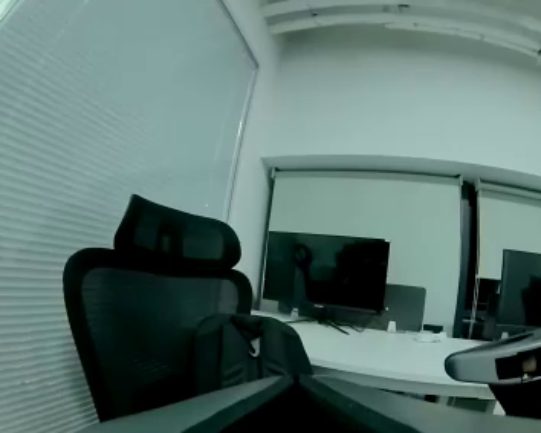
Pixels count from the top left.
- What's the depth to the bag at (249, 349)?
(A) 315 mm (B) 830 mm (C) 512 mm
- (C)
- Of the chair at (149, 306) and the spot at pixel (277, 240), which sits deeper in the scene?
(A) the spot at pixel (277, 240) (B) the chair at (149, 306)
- (A)
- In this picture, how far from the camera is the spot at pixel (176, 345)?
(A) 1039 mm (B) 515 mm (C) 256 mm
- (B)
